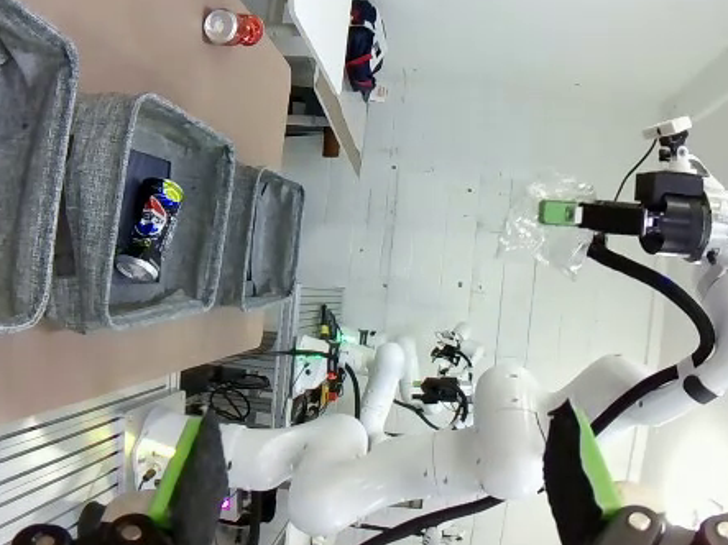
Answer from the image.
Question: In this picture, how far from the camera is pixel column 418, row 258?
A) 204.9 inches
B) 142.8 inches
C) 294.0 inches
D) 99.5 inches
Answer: B

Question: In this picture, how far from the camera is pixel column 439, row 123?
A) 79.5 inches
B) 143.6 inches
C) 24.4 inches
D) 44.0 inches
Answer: B

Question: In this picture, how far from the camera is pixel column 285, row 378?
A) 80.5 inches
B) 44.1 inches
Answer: A

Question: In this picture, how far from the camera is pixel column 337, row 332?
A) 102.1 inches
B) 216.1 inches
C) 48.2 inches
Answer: A

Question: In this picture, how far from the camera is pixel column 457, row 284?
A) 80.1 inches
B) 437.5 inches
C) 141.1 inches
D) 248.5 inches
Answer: C

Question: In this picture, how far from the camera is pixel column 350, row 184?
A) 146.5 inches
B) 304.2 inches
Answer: A

